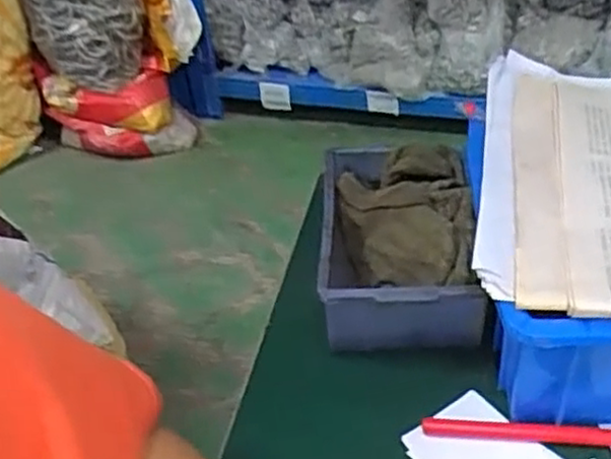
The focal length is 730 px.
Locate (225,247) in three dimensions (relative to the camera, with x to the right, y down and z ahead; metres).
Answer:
(-0.195, 0.052, 1.922)

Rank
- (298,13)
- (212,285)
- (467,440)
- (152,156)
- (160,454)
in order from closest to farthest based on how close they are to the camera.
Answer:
(160,454), (467,440), (212,285), (152,156), (298,13)

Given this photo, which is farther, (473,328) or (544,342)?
(473,328)

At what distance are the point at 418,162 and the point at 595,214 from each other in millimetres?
146

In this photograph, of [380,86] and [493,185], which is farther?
[380,86]

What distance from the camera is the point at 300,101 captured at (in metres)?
2.546

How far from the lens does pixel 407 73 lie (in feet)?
7.257

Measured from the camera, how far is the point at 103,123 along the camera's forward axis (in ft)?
8.177

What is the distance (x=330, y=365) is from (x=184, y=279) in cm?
146.0

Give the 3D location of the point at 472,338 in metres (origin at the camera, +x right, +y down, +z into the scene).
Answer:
(0.098, 0.063, 0.412)

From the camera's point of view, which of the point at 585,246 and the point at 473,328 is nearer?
the point at 585,246

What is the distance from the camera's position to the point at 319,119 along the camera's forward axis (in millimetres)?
2491

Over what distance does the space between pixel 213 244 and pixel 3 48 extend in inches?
44.93

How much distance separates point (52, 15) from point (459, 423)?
2.522m

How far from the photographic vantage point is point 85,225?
1.902m

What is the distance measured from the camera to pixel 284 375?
1.360ft

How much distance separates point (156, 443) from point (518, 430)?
0.182 meters

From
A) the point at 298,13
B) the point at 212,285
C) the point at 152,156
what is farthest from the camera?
the point at 298,13

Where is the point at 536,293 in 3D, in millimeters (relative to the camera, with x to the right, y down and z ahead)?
(106, 29, 321)

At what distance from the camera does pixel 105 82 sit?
2711 mm

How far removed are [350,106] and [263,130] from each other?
35.5 cm

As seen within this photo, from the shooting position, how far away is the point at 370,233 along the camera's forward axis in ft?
1.484

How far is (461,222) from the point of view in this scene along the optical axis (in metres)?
0.421
